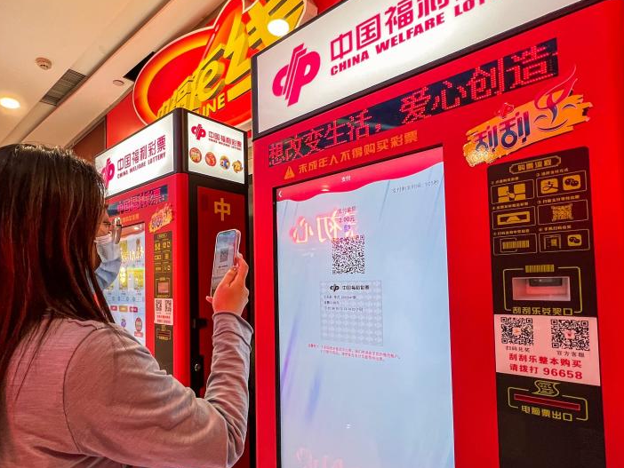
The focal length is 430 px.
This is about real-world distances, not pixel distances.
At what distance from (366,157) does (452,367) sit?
0.54 metres

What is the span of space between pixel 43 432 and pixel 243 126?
7.50ft

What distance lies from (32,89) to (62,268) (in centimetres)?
418

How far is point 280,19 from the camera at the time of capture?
243cm

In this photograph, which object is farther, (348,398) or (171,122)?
(171,122)

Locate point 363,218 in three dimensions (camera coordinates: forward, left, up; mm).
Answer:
(1140, -133, 38)

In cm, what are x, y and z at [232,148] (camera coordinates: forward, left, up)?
(242, 44, 47)

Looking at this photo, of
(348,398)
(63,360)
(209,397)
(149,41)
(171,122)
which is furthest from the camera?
(149,41)

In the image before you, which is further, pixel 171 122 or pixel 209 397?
pixel 171 122

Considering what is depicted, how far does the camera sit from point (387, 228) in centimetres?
109

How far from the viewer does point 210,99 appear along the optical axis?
9.80 feet

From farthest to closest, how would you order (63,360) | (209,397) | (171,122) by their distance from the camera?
(171,122)
(209,397)
(63,360)

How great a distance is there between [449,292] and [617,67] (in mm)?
502

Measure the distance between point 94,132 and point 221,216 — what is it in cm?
338

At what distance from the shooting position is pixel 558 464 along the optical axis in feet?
2.55

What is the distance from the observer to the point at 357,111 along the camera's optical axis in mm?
1141

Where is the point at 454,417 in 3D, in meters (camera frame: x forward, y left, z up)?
(0.91, -0.30, -0.39)

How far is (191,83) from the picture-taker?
10.4 ft

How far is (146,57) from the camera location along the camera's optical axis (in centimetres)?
369

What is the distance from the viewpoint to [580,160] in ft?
2.60

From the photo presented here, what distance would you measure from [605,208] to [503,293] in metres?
0.23

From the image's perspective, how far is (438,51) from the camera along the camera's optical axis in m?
0.99

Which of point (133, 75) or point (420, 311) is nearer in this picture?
point (420, 311)
